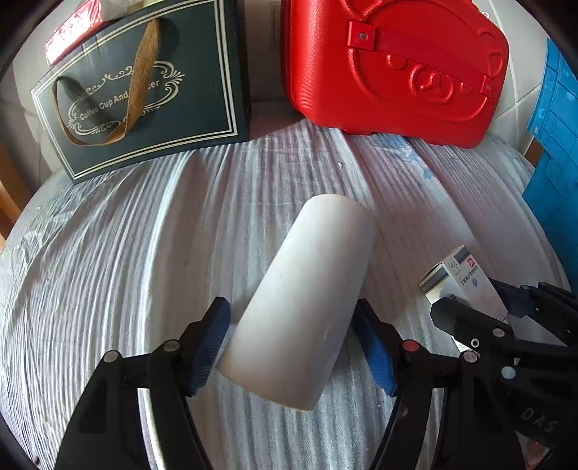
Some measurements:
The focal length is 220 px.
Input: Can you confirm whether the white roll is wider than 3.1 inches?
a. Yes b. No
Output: b. No
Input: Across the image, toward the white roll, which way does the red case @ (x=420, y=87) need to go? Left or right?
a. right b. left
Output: b. left
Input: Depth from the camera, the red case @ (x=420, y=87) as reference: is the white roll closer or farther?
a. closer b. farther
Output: a. closer
